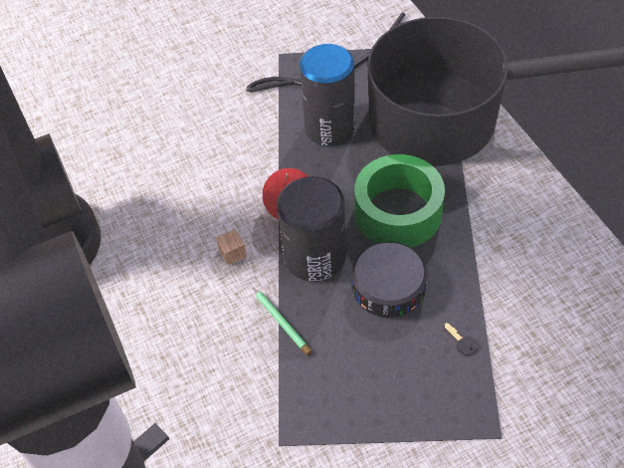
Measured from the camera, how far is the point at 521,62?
108.7 centimetres

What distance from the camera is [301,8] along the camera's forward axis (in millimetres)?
1310

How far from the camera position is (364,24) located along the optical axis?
1.28 m

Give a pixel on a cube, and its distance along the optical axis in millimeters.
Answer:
(231, 247), 1042 millimeters

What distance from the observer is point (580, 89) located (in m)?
2.16

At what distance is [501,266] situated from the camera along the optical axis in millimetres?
1039

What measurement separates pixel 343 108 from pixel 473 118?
15.8 centimetres

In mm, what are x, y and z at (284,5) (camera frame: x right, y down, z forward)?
(-41, -336, 1316)

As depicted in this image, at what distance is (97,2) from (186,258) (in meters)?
0.50

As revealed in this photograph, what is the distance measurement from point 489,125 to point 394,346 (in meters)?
0.31

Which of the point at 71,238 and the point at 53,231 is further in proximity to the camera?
the point at 53,231

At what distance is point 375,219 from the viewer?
3.363 feet

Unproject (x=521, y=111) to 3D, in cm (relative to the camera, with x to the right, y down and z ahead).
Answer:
(50.0, -29.2, 213.3)

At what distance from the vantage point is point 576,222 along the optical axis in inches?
42.09

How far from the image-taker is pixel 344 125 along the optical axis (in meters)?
1.13

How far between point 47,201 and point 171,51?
0.39 metres

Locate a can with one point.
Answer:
[389, 279]

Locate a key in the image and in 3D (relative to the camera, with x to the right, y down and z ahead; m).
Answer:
(463,342), at (0.167, 0.119, 0.980)

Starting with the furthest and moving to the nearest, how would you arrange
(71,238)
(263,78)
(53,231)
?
(263,78) > (53,231) > (71,238)
